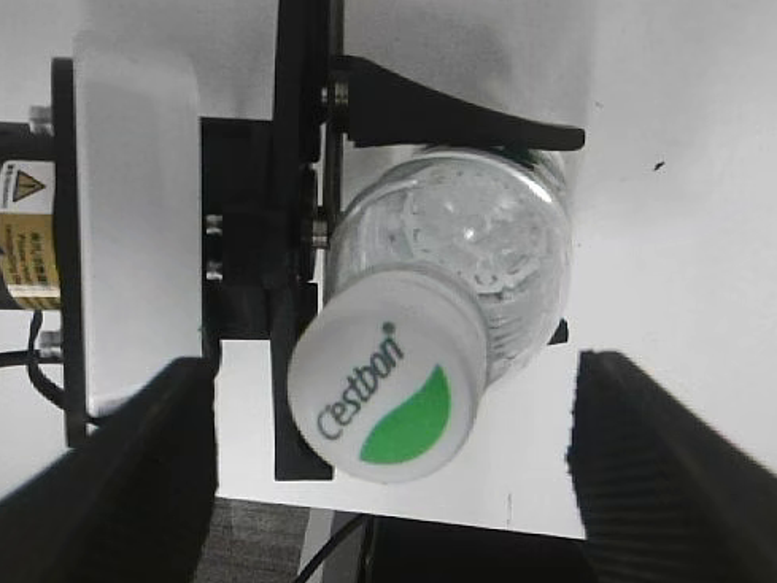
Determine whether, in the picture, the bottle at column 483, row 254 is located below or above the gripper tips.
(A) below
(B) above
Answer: (B)
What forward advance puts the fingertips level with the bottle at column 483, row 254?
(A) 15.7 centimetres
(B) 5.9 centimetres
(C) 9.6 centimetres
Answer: (B)
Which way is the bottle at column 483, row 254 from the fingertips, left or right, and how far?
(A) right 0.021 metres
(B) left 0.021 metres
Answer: (A)
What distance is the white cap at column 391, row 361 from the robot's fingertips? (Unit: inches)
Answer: 0.3 inches.
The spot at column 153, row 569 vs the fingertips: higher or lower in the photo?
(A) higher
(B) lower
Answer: (B)
